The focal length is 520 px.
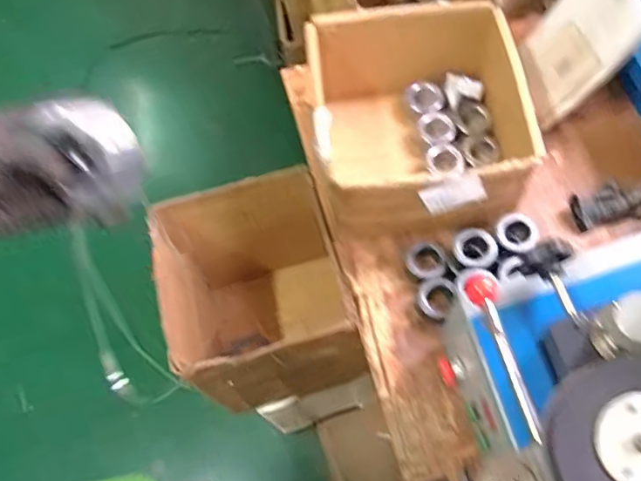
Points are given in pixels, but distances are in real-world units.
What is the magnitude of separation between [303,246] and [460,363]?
57.5cm

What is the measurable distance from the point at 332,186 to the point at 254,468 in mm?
980

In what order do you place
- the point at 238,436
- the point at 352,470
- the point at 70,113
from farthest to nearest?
the point at 238,436
the point at 352,470
the point at 70,113

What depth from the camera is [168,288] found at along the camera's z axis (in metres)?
1.030

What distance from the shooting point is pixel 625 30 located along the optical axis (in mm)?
830

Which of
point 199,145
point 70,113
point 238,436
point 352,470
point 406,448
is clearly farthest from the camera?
point 199,145

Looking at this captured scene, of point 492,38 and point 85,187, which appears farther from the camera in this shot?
point 492,38

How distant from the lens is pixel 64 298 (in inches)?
58.25

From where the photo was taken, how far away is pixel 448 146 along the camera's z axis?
3.057 feet

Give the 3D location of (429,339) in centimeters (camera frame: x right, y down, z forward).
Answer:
(17.3, 15.6, 80.0)

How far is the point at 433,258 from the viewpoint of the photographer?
846mm

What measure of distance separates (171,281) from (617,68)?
867 millimetres

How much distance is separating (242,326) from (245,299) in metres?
0.060

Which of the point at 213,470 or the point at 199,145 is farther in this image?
the point at 199,145

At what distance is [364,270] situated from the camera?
0.893 meters

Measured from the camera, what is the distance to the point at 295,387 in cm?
107.1

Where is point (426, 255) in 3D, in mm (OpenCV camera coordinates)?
(176, 25, 854)

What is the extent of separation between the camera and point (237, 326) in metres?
1.199

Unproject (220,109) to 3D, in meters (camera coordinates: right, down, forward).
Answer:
(-0.355, -0.481, 2.189)

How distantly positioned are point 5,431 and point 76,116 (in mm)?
1359

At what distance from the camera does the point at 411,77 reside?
101.5cm

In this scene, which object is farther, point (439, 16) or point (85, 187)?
point (439, 16)

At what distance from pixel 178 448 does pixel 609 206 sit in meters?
1.264
